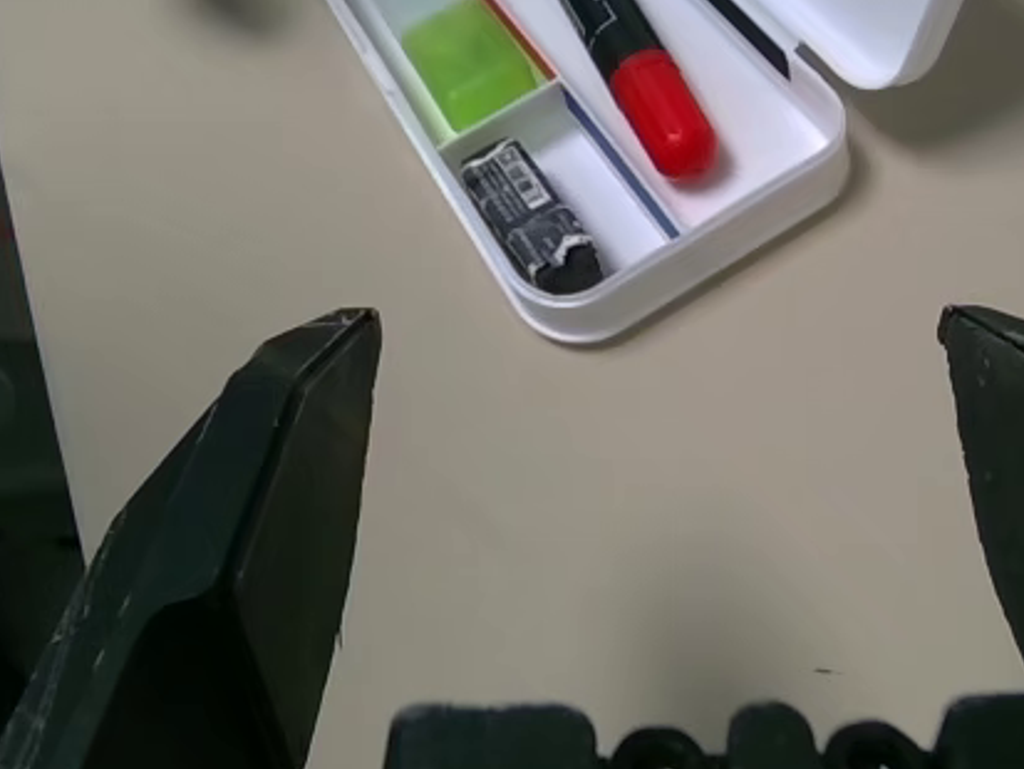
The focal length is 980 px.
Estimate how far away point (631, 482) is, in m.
0.197
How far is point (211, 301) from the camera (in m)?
0.246
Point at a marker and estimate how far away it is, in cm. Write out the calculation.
Position in the image: (645, 83)
Edge pixels: (584, 36), (638, 5)
Size in pixels = sqrt((638 - 584)**2 + (36 - 5)**2) = 62 px
Actual size ~ 1.6 cm
Depth = focal length * actual size / size in pixels = 980 * 1.6 / 62 = 25.3 cm
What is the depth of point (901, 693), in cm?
16.7
